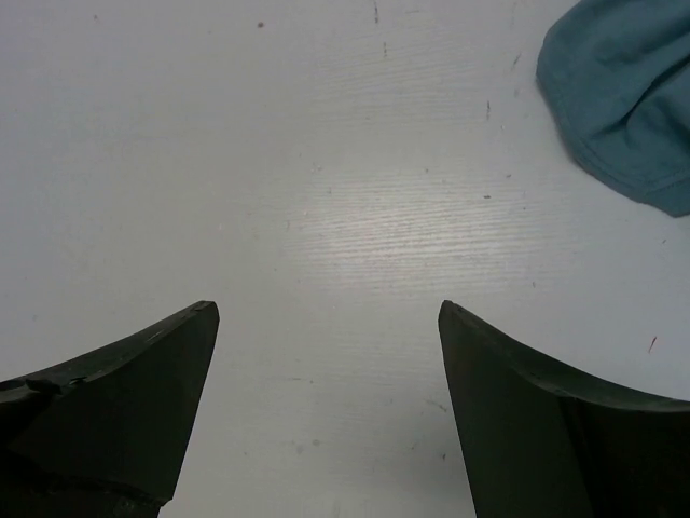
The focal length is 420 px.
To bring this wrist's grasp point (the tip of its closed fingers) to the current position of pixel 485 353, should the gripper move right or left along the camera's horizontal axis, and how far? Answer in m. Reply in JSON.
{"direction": "right", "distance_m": 0.041}

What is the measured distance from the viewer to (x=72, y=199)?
1.446ft

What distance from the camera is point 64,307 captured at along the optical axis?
1.407 feet

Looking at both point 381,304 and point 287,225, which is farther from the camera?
point 287,225

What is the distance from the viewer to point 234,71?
0.40m

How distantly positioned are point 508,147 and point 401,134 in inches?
3.30

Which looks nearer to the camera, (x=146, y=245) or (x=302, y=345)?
(x=302, y=345)

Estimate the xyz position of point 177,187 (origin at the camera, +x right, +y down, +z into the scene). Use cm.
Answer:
(-16.1, -7.5, 40.4)

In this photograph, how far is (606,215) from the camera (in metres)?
0.30

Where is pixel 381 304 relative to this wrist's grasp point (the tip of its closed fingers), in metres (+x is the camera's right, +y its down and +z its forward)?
(0.035, 0.015, 0.186)

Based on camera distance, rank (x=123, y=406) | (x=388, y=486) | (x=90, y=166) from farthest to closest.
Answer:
(x=90, y=166) → (x=388, y=486) → (x=123, y=406)

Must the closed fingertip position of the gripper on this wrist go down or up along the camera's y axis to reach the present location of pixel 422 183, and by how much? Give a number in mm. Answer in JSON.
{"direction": "up", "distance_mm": 81}

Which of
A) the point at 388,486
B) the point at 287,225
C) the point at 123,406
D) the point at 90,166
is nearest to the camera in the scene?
the point at 123,406

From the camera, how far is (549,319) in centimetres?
30.0

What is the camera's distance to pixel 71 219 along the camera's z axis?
0.44 metres

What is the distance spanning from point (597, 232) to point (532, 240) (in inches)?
1.72

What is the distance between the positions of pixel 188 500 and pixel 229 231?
0.785ft

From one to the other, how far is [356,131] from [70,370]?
31.1 cm

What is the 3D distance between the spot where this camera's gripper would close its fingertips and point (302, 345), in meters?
0.21

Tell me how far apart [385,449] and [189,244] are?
0.25 meters

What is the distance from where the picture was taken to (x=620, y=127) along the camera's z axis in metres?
0.29

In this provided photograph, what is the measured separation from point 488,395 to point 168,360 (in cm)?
8.1

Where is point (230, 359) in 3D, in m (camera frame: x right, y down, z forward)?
(-0.101, 0.082, 0.369)

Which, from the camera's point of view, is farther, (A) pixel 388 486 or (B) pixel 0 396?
(A) pixel 388 486

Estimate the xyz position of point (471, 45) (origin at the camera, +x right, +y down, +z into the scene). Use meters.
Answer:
(0.101, -0.176, 0.336)

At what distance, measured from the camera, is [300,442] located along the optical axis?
343 millimetres

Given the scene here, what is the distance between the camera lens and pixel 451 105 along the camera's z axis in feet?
1.10
